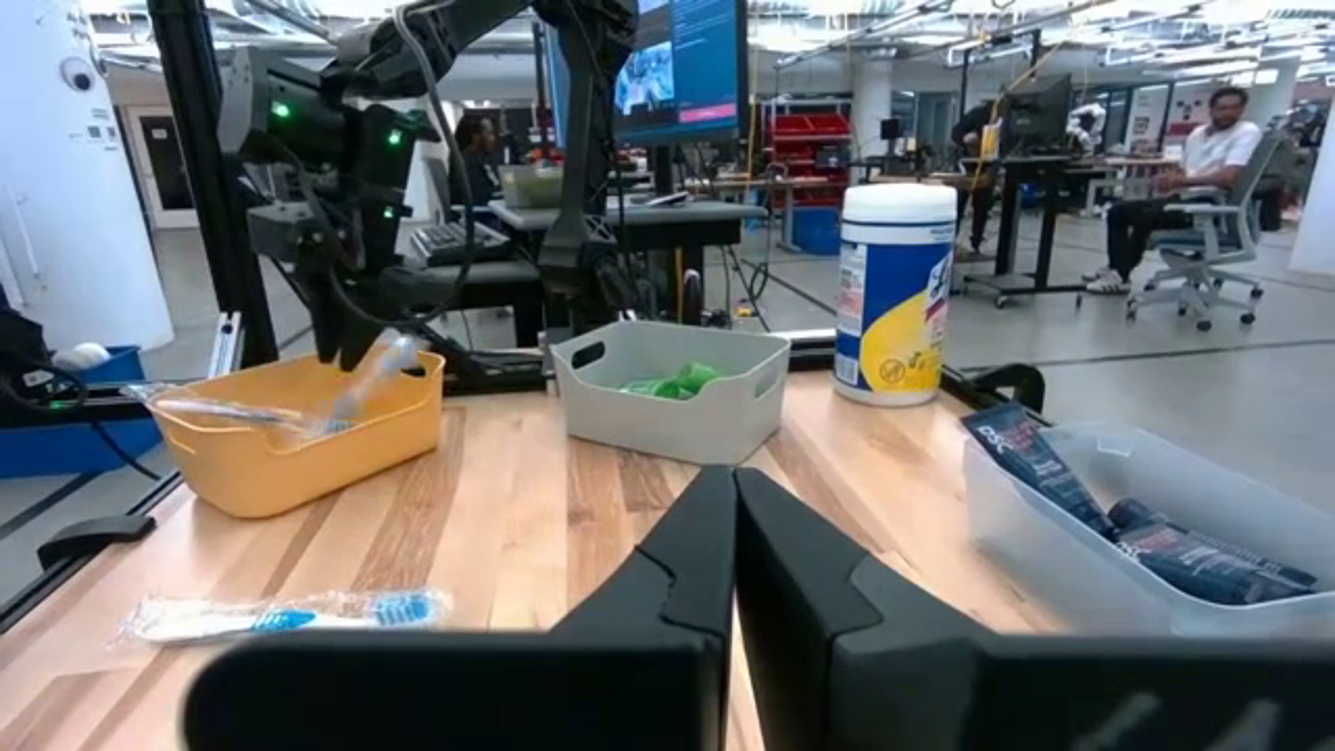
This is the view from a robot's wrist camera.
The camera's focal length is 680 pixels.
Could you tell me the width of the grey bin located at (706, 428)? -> Roughly 20.4 centimetres.
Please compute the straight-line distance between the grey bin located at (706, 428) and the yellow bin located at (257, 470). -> They're about 33.5 centimetres apart.
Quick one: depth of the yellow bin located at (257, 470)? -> About 47.9 centimetres from the camera.
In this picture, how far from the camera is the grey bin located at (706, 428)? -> Looks like 55.4 centimetres.
